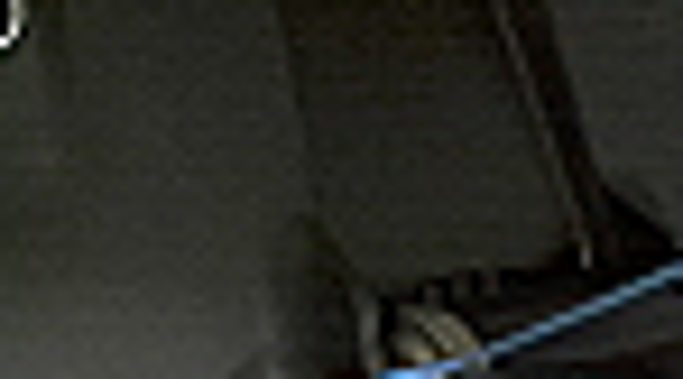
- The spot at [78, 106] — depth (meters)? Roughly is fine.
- 0.43 m
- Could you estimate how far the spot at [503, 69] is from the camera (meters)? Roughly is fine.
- 0.57 m
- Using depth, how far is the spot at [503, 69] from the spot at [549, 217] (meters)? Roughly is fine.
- 0.10 m
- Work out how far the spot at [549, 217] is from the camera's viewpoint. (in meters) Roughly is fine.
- 0.55 m
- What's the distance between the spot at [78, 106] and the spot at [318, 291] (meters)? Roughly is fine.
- 0.16 m
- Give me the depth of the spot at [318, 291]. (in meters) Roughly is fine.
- 0.43 m
